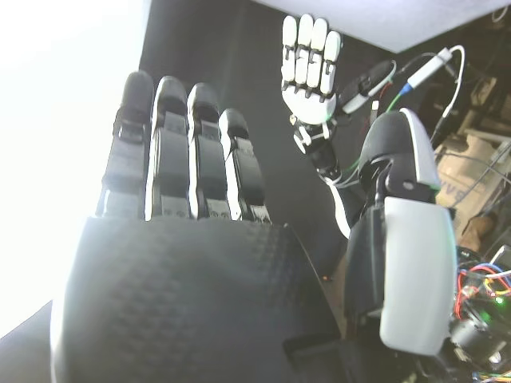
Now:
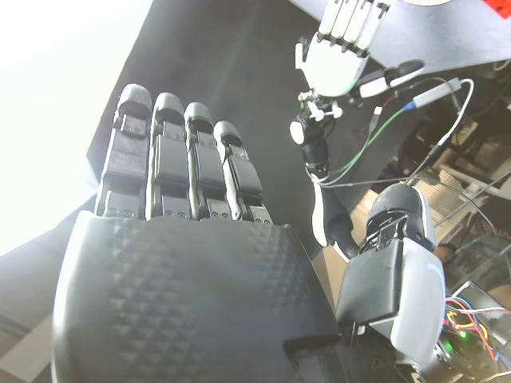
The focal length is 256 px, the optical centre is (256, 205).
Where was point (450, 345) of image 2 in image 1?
[487, 313]
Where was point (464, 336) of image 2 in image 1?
[501, 302]
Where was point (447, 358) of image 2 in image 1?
[485, 328]
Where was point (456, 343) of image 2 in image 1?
[493, 311]
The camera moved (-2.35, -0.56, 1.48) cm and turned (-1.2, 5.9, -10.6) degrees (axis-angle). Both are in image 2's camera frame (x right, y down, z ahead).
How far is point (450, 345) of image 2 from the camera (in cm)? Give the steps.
Same point in image 1: (487, 313)
Lens distortion: too large to triangulate
Depth ≈ 34.2 cm
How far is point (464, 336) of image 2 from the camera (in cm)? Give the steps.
Same point in image 1: (501, 302)
Lens distortion: too large to triangulate
Depth ≈ 34.9 cm
